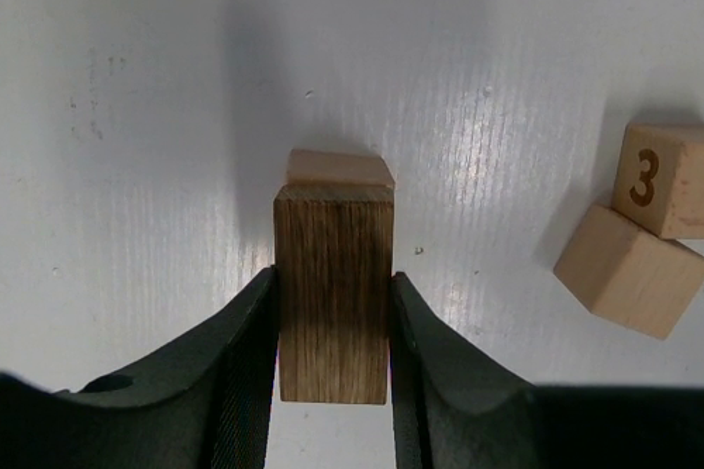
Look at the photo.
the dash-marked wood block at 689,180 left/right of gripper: right
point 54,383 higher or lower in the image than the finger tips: lower
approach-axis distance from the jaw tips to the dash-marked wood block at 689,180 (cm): 3
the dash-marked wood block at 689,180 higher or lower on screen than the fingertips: higher
